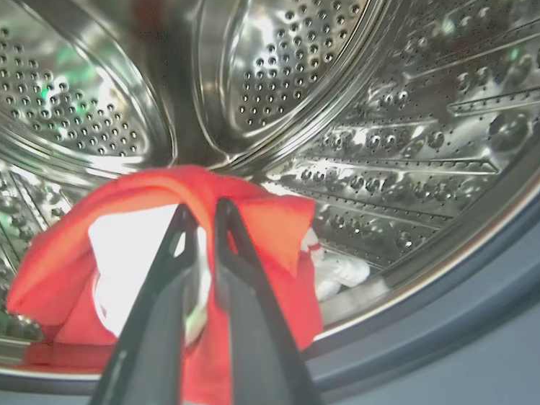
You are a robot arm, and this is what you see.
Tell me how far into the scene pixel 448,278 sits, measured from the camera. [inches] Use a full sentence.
In this image, the depth of pixel 448,278 is roughly 7.3in.
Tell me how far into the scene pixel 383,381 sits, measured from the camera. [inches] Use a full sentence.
In this image, the depth of pixel 383,381 is roughly 7.3in.
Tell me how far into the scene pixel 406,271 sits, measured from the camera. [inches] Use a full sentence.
In this image, the depth of pixel 406,271 is roughly 8.0in.
